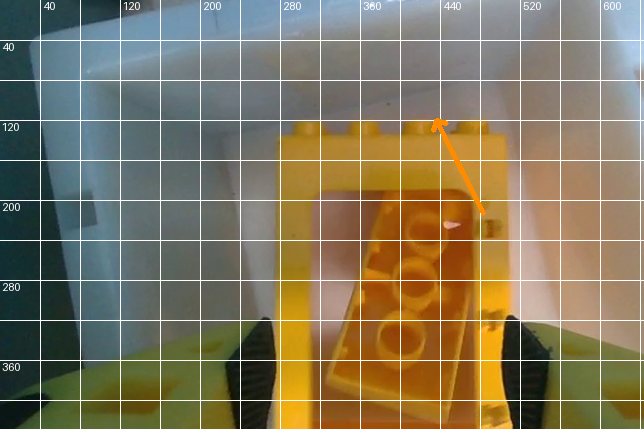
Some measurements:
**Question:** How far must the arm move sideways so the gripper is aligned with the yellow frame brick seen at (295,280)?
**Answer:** Seen from the wrist camera, the yellow frame brick seen at (295,280) is offset from the fingertips by 2.5 cm to the left.

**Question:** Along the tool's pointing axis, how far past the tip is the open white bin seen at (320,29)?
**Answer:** In the gripper's forward direction, the gap from the tips to the open white bin seen at (320,29) measures 3.2 cm.

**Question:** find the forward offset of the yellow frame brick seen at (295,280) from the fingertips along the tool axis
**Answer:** The approach-axis offset between the TCP and the yellow frame brick seen at (295,280) is 3.6 cm.

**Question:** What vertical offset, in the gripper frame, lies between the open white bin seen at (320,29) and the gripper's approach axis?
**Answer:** Looking through the wrist camera, the vertical separation between the gripper's forward line and the open white bin seen at (320,29) is 5.3 cm up.

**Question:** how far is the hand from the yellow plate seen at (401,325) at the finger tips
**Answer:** The distance from the fingertips to the yellow plate seen at (401,325) is 4.2 cm.

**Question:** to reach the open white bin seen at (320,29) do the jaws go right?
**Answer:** nope

